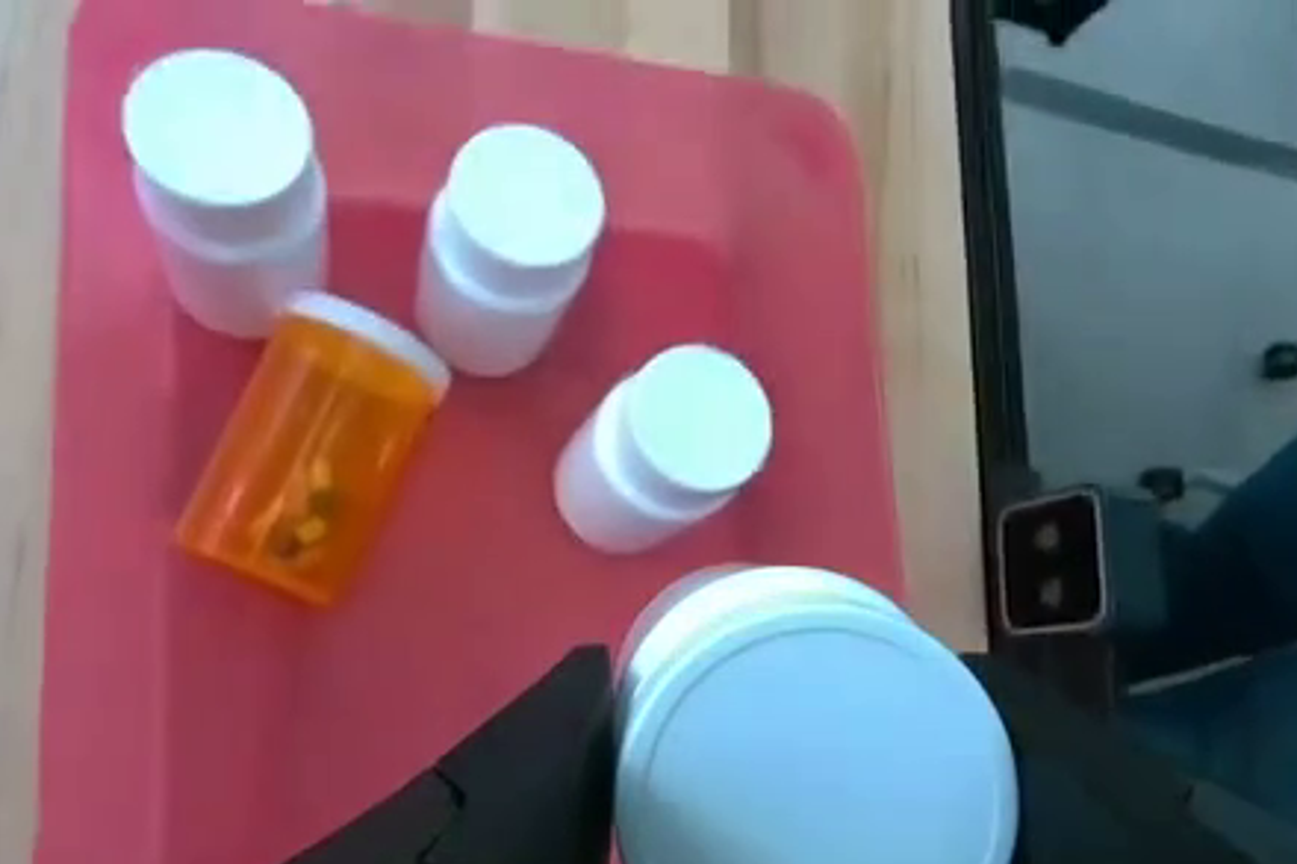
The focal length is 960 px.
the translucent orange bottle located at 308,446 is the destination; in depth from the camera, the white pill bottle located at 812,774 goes farther
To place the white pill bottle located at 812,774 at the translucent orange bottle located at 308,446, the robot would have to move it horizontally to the left in the image.
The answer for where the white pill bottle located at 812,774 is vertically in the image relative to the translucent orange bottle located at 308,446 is down.
